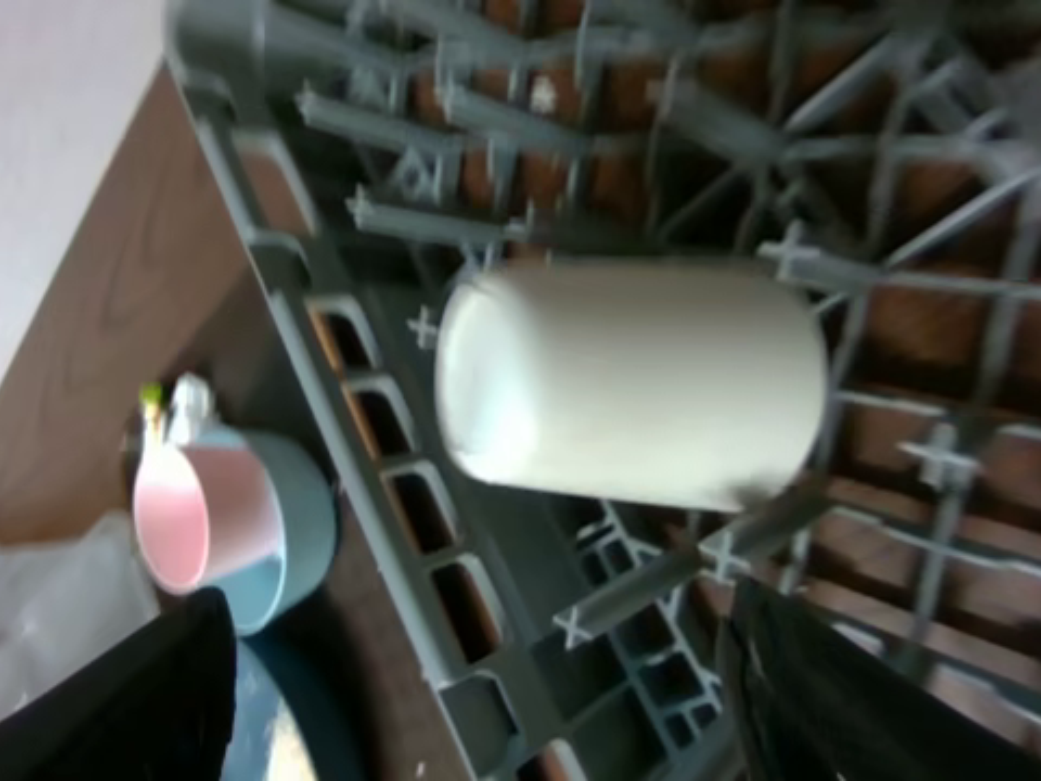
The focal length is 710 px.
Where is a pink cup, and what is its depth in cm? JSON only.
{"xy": [204, 495], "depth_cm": 34.9}
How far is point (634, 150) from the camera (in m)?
0.271
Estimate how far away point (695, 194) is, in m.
0.255
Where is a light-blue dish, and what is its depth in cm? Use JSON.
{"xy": [263, 589], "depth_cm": 41.2}
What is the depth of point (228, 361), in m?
0.480
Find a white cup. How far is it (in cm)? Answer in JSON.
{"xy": [630, 376], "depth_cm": 16.5}
